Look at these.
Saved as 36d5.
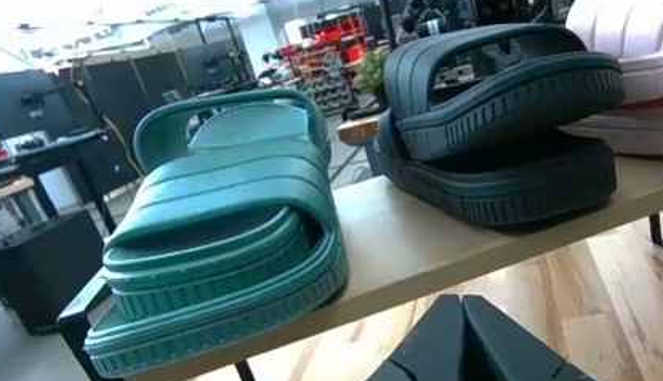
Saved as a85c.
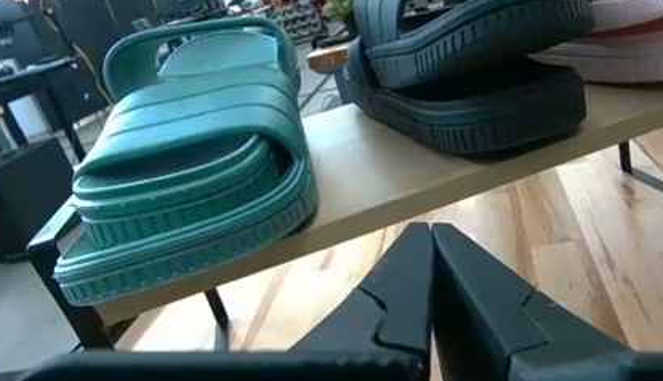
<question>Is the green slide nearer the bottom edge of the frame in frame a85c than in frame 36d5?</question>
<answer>no</answer>
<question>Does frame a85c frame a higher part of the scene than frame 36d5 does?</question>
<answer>no</answer>
